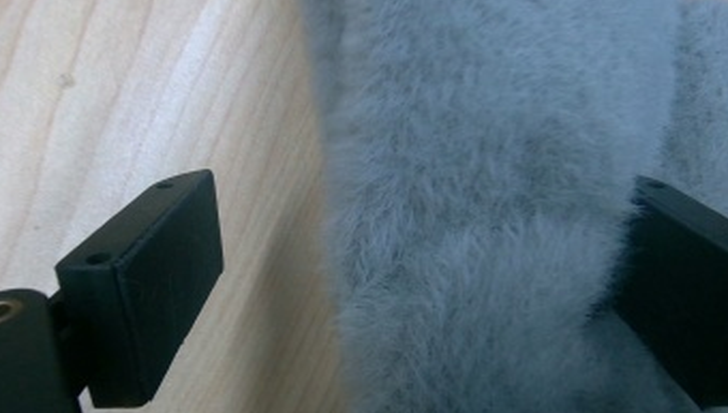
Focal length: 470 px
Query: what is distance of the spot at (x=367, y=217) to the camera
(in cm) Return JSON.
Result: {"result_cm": 10}
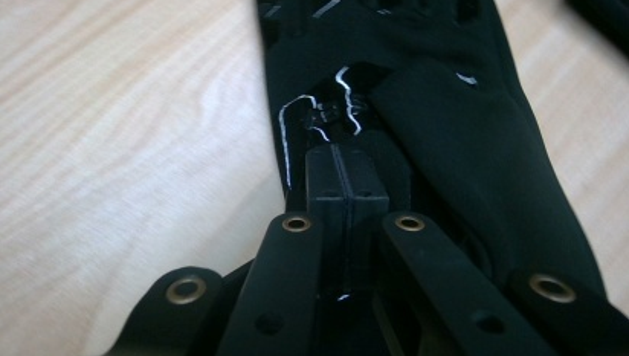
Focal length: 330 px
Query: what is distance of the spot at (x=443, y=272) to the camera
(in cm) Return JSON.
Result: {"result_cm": 6}
